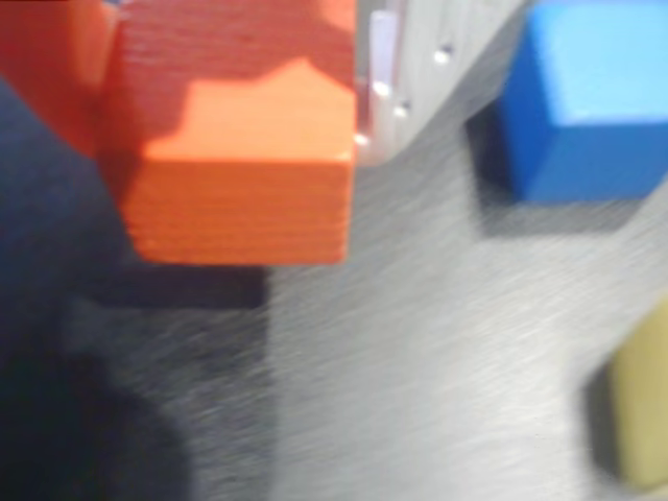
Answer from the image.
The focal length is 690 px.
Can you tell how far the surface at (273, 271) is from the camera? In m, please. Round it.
That's 0.15 metres.
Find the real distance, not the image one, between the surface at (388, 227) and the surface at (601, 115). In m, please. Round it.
Somewhere around 0.05 metres.
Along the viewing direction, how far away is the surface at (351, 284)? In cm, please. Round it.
I'd say 15 centimetres.
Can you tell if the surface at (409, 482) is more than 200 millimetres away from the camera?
no
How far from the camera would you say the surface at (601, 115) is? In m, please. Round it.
Estimated at 0.13 metres.
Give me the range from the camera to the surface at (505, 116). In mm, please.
Its depth is about 165 millimetres.
